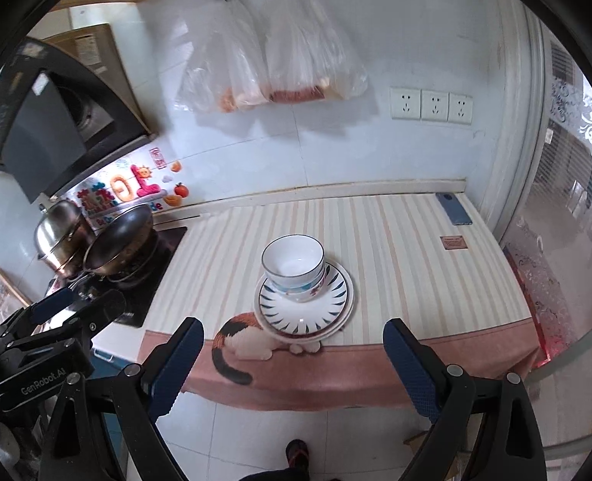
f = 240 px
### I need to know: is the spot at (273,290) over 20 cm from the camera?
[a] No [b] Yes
b

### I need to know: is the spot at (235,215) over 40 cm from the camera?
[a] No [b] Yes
b

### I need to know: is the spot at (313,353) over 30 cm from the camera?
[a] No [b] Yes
b

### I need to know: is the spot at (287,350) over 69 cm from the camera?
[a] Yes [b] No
b

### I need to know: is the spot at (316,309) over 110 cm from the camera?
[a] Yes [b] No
b

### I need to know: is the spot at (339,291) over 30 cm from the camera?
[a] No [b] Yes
b

